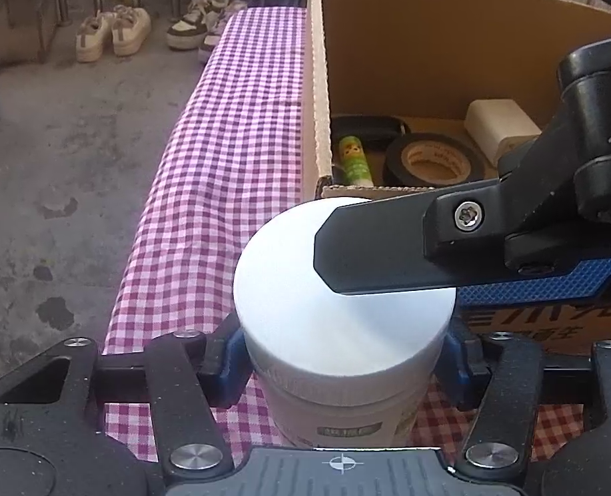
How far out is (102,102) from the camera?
1.15m

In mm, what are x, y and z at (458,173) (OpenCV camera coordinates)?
(96, -46, 303)

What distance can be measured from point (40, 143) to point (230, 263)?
3.241 ft

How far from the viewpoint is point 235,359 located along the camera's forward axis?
0.357ft

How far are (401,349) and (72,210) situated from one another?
3.069 ft

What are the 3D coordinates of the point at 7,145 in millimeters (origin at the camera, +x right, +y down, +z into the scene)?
(-710, -220, 1014)

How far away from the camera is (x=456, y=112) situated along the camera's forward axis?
348 mm

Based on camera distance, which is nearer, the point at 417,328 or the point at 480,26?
the point at 417,328

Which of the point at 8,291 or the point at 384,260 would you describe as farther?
the point at 8,291

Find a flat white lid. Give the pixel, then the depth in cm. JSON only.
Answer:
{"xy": [343, 307], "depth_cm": 10.3}

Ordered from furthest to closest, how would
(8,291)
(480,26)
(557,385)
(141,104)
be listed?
(141,104), (8,291), (480,26), (557,385)

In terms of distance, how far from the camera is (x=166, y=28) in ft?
4.70

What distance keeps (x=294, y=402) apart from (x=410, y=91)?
0.920 ft

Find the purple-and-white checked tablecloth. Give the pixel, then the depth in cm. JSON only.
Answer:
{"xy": [223, 155], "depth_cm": 31.9}

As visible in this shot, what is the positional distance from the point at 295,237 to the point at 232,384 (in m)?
0.04

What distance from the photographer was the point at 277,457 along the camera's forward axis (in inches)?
2.62

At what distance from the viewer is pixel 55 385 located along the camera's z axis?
88mm

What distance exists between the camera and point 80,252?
83.1 cm

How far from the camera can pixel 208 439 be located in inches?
2.79
